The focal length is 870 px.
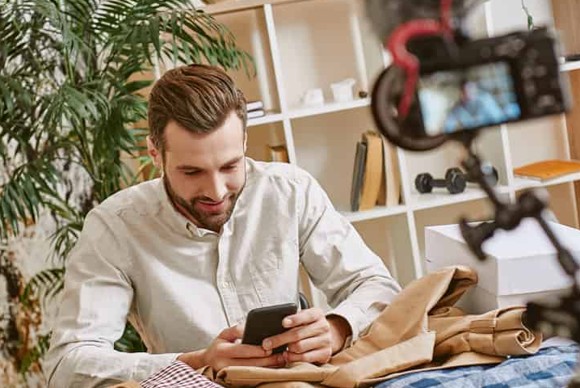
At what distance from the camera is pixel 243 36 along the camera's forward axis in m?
3.51

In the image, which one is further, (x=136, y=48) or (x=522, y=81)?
(x=136, y=48)

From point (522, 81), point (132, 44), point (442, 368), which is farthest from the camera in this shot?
point (132, 44)

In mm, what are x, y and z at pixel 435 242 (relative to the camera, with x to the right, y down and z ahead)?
(299, 98, 1765)

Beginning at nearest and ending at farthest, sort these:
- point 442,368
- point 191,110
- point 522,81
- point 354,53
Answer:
1. point 522,81
2. point 442,368
3. point 191,110
4. point 354,53

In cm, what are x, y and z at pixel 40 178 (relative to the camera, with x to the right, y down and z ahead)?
(-83, -5, 292)

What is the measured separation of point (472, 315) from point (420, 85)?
974 millimetres

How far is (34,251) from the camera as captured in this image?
3506mm

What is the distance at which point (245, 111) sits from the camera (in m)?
1.97

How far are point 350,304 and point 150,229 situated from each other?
498 millimetres

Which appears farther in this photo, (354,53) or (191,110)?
(354,53)

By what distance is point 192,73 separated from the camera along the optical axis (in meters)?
1.95

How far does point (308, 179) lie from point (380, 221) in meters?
1.57

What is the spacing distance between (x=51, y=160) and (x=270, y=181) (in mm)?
1138

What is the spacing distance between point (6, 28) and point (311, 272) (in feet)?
5.18

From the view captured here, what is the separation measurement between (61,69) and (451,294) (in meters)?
2.25

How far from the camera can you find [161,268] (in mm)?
1966

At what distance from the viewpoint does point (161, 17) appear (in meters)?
2.86

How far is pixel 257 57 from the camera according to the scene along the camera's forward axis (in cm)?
350

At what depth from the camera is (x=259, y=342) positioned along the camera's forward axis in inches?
62.2

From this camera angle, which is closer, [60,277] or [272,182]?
[272,182]

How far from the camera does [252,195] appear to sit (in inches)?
82.2

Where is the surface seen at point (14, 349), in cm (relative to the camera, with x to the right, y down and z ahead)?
(-112, 63, 356)
